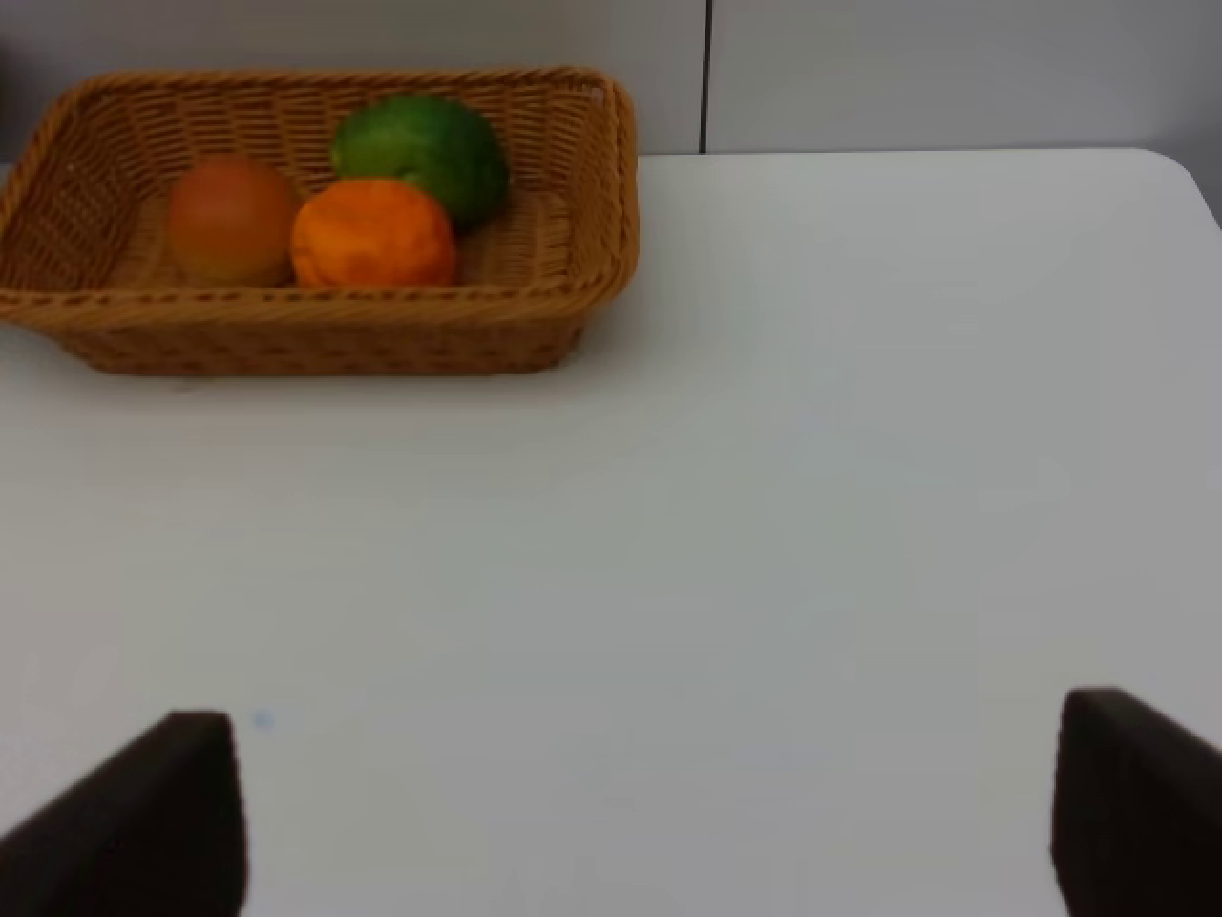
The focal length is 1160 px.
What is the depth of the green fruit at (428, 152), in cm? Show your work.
True span ≈ 8.8 cm
Edge pixels: (348, 116), (507, 187)
Span in the image = √((507 − 348)² + (187 − 116)²) = 174 px
Distance = focal length × true span / span in the image = 1160 × 8.8 / 174 = 58.7 cm
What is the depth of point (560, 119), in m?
0.642
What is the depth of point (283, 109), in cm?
63.5
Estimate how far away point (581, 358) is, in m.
0.570
